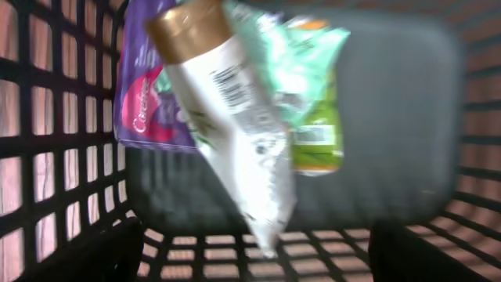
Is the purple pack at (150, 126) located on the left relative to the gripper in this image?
Yes.

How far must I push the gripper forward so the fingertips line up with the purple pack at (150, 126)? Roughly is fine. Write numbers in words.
Four inches.

